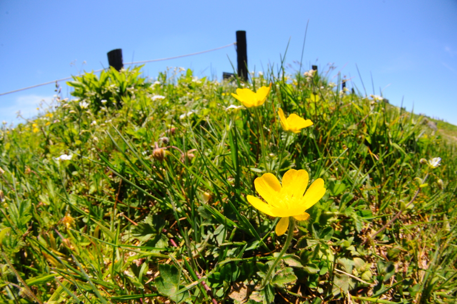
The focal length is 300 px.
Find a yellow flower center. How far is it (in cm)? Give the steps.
Location: (284, 200)
Edges: (268, 202), (301, 199)
Span in pixels = sqrt((301 - 268)^2 + (202 - 199)^2) = 33 px
Real span ≈ 1.1 cm
Depth = focal length * real span / span in pixels = 300 * 1.1 / 33 = 10.0 cm
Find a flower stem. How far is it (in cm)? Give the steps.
Location: (283, 250)
Edges: (261, 288), (294, 218)
Span in pixels = sqrt((294 - 261)^2 + (288 - 218)^2) = 77 px
Real span ≈ 2.4 cm
Depth = focal length * real span / span in pixels = 300 * 2.4 / 77 = 9.4 cm
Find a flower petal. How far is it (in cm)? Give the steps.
Location: (314, 193)
Edges: (305, 209), (322, 179)
Span in pixels = sqrt((322 - 305)^2 + (209 - 179)^2) = 34 px
Real span ≈ 1.1 cm
Depth = focal length * real span / span in pixels = 300 * 1.1 / 34 = 9.7 cm
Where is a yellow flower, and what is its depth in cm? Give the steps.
Location: (286, 196)
Edges: (250, 203), (325, 190)
Span in pixels = sqrt((325 - 250)^2 + (203 - 190)^2) = 76 px
Real span ≈ 2.5 cm
Depth = focal length * real span / span in pixels = 300 * 2.5 / 76 = 9.9 cm
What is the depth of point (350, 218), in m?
0.143
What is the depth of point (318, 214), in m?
0.134
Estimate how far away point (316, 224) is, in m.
0.133
